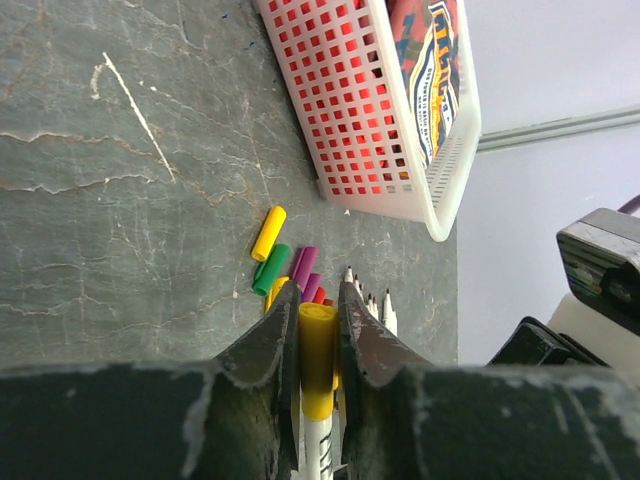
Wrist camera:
**Does the point at (70, 51) appear deeper in the image than the point at (463, 444)?**
yes

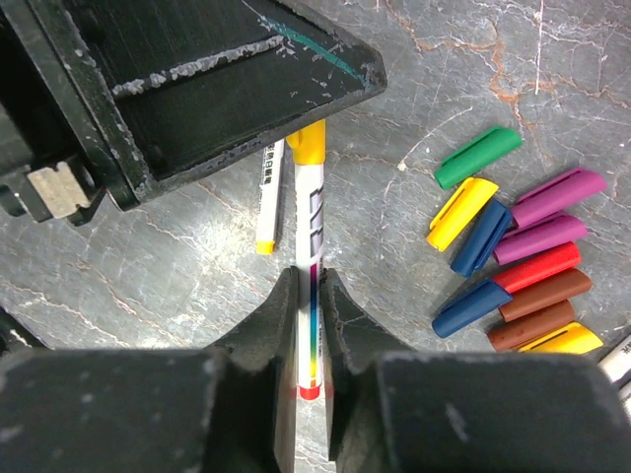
**Does the point at (434, 229) appear deeper in the image than the point at (69, 268)?**
no

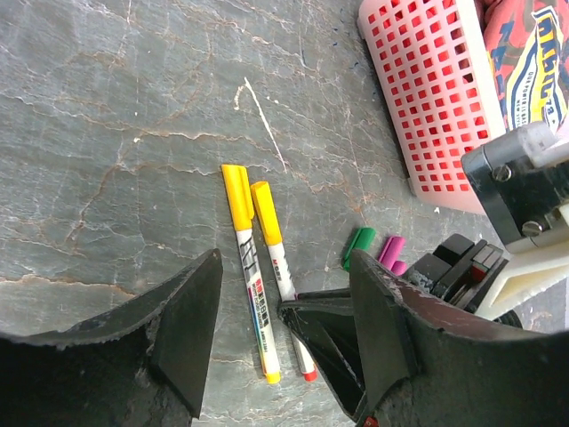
**Does the point at (0, 309) appear deeper in the image than the point at (277, 69)?**
no

